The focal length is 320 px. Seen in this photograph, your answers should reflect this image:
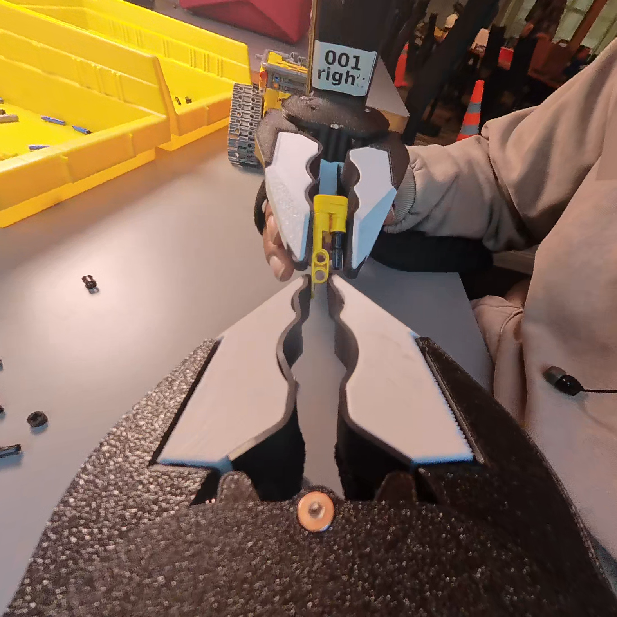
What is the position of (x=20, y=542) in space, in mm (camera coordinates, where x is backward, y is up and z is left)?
(-143, -102, 123)

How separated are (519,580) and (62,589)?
0.218 feet

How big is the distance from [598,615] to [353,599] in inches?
1.37

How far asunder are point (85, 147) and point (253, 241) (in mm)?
160

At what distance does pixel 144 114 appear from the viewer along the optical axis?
368 millimetres

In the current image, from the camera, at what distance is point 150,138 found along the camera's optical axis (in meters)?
0.35

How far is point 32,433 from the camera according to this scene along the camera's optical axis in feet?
0.56

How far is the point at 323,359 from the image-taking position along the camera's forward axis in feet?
0.78

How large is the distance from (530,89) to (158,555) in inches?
162.94

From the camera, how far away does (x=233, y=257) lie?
11.88 inches

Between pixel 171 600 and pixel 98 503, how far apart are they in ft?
0.08

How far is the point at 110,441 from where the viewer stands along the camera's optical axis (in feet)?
0.23

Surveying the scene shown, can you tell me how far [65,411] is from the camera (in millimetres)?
182

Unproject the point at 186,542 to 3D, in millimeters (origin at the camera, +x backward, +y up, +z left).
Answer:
(-49, -36, 18)

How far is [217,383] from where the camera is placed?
3.23 inches

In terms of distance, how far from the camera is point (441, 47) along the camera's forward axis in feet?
3.73

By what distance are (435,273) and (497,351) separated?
0.12 metres

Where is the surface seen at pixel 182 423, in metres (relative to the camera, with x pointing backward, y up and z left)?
(-0.072, -0.026, 0.028)
